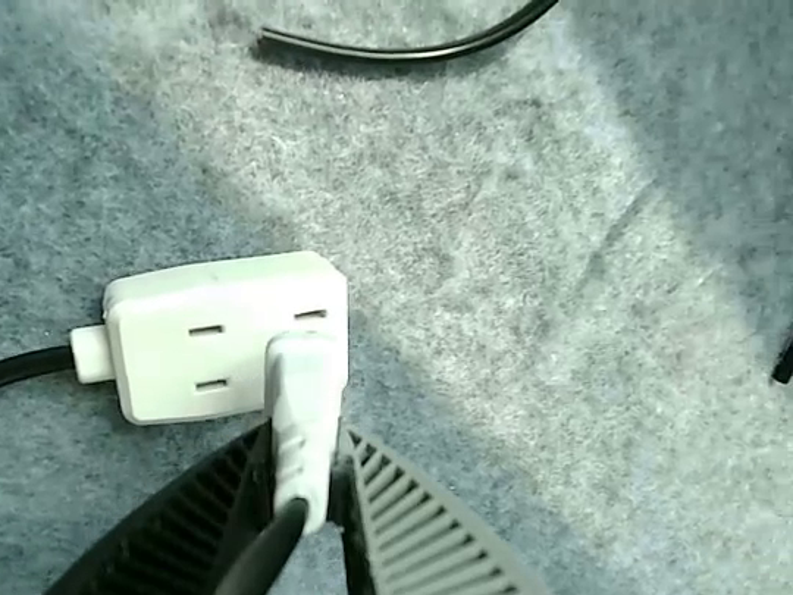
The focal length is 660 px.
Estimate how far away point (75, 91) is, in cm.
12.4
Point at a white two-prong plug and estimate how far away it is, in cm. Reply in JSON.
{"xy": [301, 398], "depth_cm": 12.2}
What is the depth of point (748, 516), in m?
0.251
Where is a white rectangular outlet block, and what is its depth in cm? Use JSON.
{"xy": [193, 354], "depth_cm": 13.8}
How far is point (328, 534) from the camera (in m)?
0.188
